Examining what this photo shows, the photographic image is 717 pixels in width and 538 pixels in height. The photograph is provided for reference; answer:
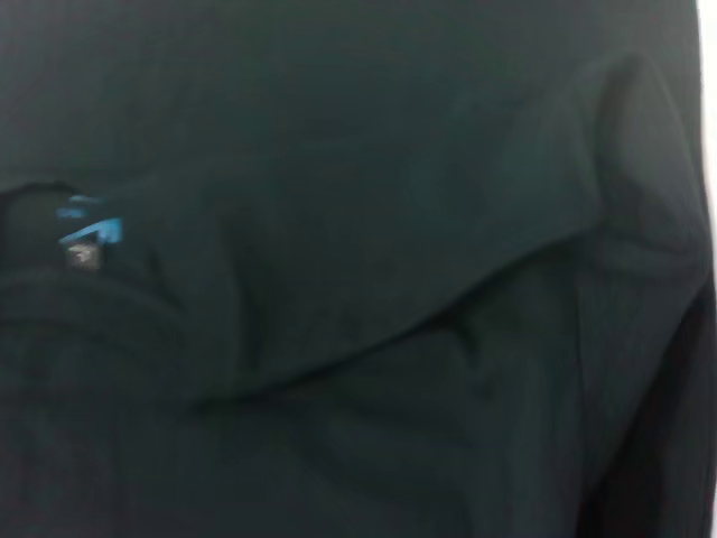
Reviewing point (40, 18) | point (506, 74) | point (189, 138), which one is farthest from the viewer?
point (40, 18)

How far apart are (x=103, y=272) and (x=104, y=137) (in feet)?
0.291

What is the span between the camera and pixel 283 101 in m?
0.344

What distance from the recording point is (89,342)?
1.071ft

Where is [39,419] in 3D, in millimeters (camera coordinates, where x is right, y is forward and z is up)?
(-151, 318, -69)

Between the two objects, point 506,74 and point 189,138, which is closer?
point 506,74

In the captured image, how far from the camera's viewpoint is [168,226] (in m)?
0.336

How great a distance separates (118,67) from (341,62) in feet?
0.489

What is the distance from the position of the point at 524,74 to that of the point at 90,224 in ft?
0.756

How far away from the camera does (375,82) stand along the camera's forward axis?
1.074ft

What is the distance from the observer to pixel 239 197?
0.328m

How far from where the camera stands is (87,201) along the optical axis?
0.367 meters

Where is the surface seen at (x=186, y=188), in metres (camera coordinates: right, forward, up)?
(-0.089, 0.341, 0.041)

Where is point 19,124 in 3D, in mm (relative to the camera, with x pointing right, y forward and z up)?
(-211, 419, 89)

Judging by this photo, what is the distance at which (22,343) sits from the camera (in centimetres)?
34.2

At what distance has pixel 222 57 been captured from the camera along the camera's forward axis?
0.374 metres

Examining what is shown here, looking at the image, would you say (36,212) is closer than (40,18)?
Yes

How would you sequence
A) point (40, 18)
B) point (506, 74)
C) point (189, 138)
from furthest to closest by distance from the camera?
1. point (40, 18)
2. point (189, 138)
3. point (506, 74)

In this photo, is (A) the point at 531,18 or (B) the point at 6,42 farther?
(B) the point at 6,42

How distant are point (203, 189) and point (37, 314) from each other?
0.107 metres

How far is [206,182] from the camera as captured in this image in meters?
0.338

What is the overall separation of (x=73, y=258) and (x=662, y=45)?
0.294 metres

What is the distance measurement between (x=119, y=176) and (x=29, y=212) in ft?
0.197
